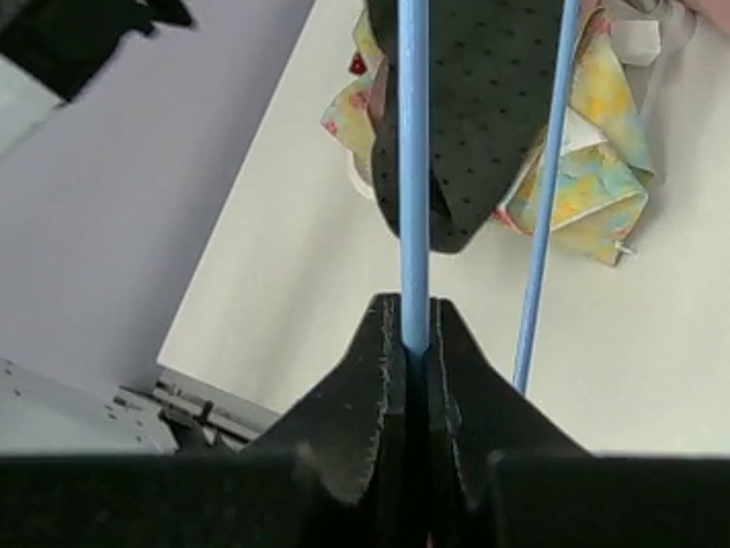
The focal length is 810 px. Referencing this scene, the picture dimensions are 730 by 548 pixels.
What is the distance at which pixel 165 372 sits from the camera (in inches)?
38.59

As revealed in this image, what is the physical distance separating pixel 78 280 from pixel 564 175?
0.61m

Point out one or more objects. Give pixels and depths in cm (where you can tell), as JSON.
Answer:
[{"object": "hanger", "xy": [413, 19]}, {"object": "skirt", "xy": [470, 19], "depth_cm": 54.7}]

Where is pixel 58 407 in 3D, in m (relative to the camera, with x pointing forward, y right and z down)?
(0.605, -0.220, 0.095)

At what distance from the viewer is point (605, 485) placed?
0.03 m

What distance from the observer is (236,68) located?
3.493 feet

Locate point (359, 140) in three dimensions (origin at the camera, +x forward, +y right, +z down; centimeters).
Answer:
(73.5, -0.4, -12.3)

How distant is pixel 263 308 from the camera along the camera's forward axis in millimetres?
896

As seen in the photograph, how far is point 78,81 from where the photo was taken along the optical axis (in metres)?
0.45

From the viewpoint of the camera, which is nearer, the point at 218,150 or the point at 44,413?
the point at 44,413

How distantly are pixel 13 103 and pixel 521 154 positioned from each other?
33.5 centimetres

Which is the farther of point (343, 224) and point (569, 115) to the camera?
point (343, 224)

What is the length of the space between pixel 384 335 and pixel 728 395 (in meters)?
0.50

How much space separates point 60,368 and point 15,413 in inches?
16.39

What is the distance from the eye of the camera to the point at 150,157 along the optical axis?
1.00m

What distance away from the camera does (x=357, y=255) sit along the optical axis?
83.1cm

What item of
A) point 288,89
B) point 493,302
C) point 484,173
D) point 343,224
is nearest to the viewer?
point 484,173

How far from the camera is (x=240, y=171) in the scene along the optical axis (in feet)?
3.36
